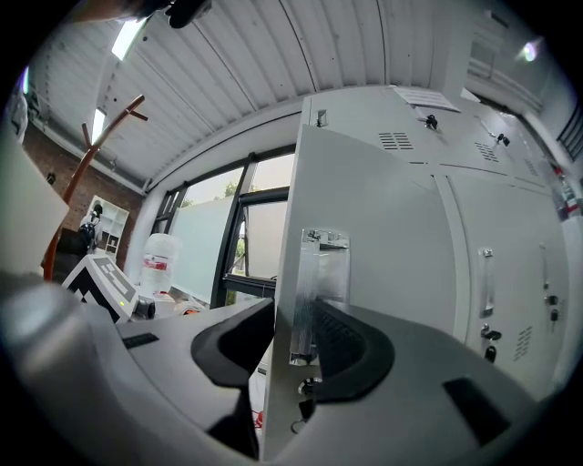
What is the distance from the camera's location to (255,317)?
7.7cm

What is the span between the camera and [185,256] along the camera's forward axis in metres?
1.556

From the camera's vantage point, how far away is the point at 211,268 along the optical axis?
1298mm

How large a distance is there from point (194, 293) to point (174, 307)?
0.566 m

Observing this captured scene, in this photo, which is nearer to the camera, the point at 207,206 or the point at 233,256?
the point at 233,256

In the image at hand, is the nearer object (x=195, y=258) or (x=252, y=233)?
(x=252, y=233)

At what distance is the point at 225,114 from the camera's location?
1.309m

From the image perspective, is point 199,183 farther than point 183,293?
Yes

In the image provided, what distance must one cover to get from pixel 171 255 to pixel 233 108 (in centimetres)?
171.9

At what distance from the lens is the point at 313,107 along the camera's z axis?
1.231 feet

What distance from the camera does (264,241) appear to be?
4.090 feet

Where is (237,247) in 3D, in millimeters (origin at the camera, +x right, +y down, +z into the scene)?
(-544, 156, 1280)

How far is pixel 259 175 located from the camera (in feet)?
5.028

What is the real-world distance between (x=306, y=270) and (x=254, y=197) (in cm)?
129.5

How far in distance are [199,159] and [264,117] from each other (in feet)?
4.003

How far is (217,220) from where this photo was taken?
1.499m

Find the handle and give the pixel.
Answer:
(323, 274)

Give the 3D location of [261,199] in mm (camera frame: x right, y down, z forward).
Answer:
(-299, -301, 1279)
